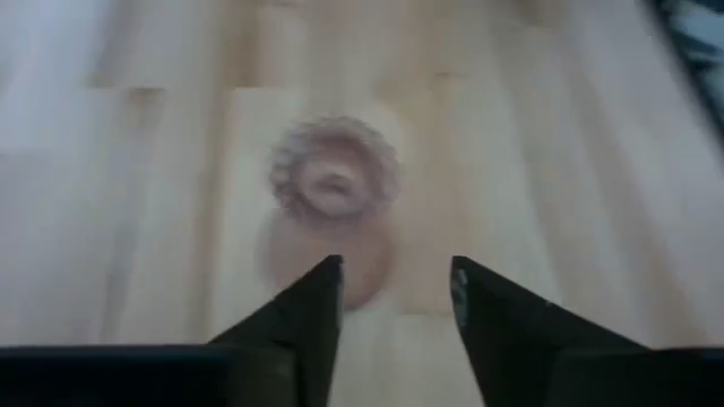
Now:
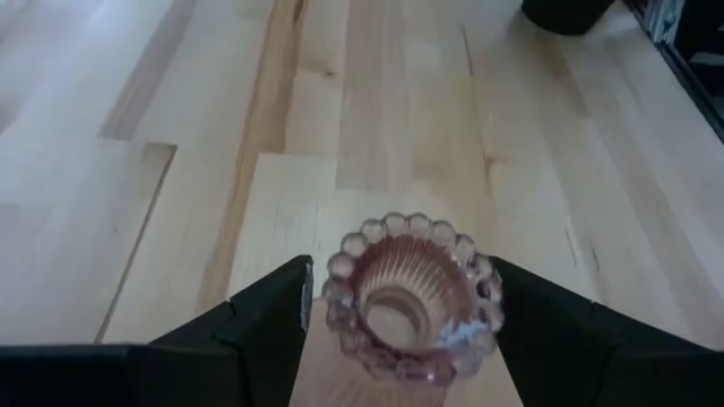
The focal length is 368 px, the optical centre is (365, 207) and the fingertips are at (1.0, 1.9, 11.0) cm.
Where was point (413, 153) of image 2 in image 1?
[370, 76]
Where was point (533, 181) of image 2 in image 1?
[482, 94]
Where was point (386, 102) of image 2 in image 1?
[343, 27]
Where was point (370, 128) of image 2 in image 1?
[329, 55]
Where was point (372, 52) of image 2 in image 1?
out of view
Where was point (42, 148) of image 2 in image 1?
[39, 100]
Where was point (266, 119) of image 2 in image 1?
[237, 53]
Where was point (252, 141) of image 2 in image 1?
[227, 77]
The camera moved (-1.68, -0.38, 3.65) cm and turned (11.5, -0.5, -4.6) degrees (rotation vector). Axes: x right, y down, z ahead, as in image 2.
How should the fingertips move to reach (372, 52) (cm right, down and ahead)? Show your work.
Same point in image 1: out of view, so can't triangulate
Estimated depth ≈ 26.7 cm
Right of the camera = (x - centre x) · depth / focal length = (372 - 365) · 26.7 / 368 = 0.5 cm
Down from the camera = (y - centre y) · depth / focal length = (52 - 207) · 26.7 / 368 = -11.2 cm
Offset = (right, down, depth) - fingertips = (0.5, -11.2, 26.7) - (1.0, 1.9, 11.0) = (-0.5, -13.1, 15.7) cm
Between the fingers? no
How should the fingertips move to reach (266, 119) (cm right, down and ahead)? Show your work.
Same point in image 1: (237, 53)
Lens distortion: small
With the camera's turn undone = (237, 53) rotated by (-11.5, 0.5, 4.6) degrees = (257, 126)
Disparity in x = 257 - 266 = -9 px, too small to triangulate
Estimated depth ≈ 21.8 cm
Right of the camera = (x - centre x) · depth / focal length = (266 - 365) · 21.8 / 368 = -5.9 cm
Down from the camera = (y - centre y) · depth / focal length = (119 - 207) · 21.8 / 368 = -5.2 cm
Offset = (right, down, depth) - fingertips = (-5.9, -5.2, 21.8) - (1.0, 1.9, 11.0) = (-6.9, -7.1, 10.8) cm
Between the fingers? no
